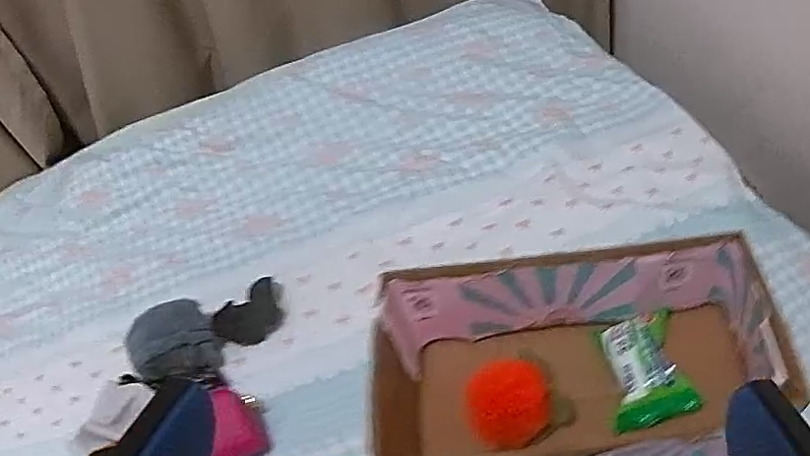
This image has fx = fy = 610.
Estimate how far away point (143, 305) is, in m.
0.65
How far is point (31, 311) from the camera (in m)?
0.66
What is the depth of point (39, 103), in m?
0.85
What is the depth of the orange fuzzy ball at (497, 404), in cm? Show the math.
Physical size: about 7.4 cm
Opposite edges: (463, 404), (554, 404)
Size in pixels = 554 - 463 = 91 px
Depth = focal length * physical size / size in pixels = 610 * 7.4 / 91 = 49.6 cm
